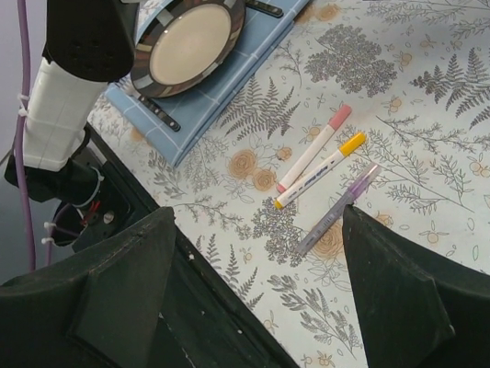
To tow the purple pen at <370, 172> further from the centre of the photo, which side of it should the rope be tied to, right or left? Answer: right
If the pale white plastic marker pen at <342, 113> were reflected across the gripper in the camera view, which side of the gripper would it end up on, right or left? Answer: left
